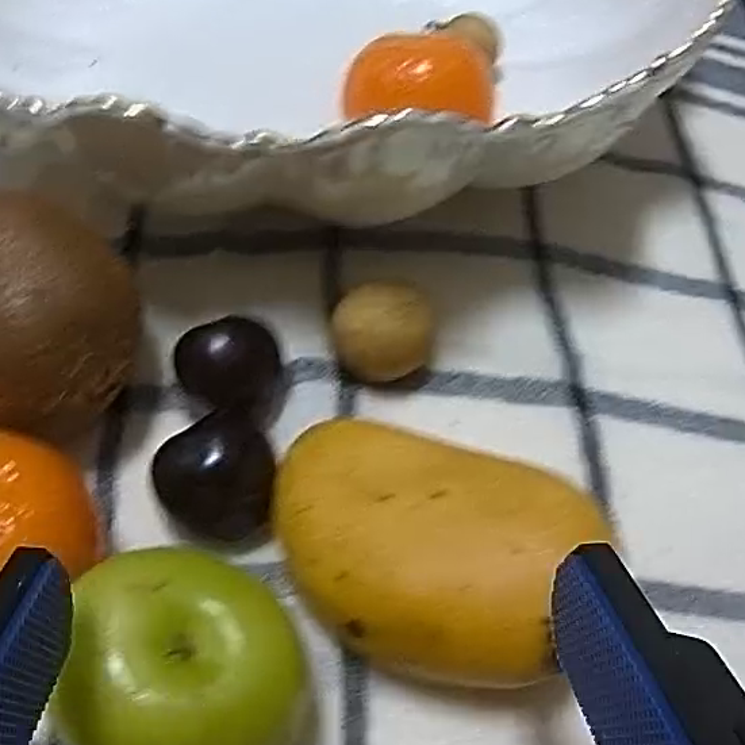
If one were laid flat on top of the other, which could end up completely hidden from above, the brown kiwi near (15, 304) or the small tan round fruit near (383, 323)?
the small tan round fruit
Splitting the image down the middle, would the right piece hold less or more of the scalloped white bowl near (158, 0) than the left piece?
less
With x increasing toward the image's left edge, which of the yellow mango or the brown kiwi has the larger x?
the brown kiwi
Trimming a strip off just one side edge, which side, right or left, would you crop to cut out the brown kiwi but keep the green apple?
left
Someone meant to say 'the right one' of the yellow mango and the green apple, as the camera sees them, but said 'the left one' by mistake. Which did they intend, the green apple or the yellow mango?
the yellow mango
If each had a box made to fit it snugly and you swapped their boxes, which would rattle around loosely, the small tan round fruit near (383, 323) or the brown kiwi?
the small tan round fruit
